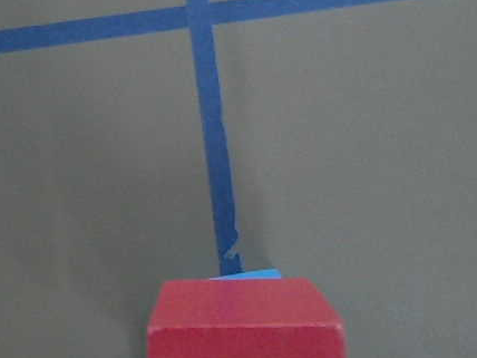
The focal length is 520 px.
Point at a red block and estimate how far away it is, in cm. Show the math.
Pixel: (225, 338)
Endpoints: (147, 339), (343, 339)
Size in the image = 343 − 147 = 196 px
True size ≈ 4.9 cm
Distance from the camera = focal length × true size / size in the image = 520 × 4.9 / 196 = 13.0 cm
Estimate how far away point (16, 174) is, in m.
0.226
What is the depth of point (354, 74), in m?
0.225
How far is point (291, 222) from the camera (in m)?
0.224
